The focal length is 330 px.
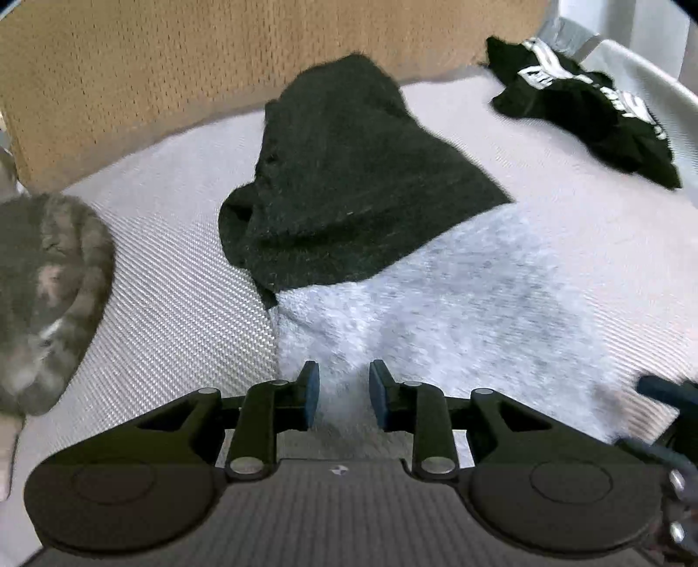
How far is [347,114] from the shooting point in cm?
29.1

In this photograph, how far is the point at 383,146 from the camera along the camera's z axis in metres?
0.26

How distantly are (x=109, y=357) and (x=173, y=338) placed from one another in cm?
6.6

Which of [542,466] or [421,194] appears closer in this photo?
[542,466]

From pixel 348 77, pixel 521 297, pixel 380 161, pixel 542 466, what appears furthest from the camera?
pixel 348 77

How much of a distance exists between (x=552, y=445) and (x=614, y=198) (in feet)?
1.32

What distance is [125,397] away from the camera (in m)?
0.19

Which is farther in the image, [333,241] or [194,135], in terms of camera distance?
[194,135]

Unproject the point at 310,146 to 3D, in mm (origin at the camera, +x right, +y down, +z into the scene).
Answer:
(-33, -123, 250)

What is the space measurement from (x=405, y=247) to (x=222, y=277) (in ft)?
0.47

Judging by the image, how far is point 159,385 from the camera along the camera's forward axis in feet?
0.65

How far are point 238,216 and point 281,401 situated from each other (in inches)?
7.45

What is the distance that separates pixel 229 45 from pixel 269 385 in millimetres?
502

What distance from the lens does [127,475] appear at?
1.90 inches

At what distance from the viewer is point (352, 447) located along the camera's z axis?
13.9 cm

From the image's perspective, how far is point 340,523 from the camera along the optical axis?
4.6 centimetres

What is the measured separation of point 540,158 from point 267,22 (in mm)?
434

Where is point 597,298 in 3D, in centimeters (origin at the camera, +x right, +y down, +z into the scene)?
(20.7, 0.2, 21.9)

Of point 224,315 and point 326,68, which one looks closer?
point 224,315

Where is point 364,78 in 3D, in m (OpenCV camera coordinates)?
(0.018, -0.271, 0.344)

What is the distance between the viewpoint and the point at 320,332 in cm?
18.2

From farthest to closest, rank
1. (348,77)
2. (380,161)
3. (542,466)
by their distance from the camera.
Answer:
(348,77) → (380,161) → (542,466)

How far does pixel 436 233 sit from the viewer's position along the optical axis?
0.20 meters
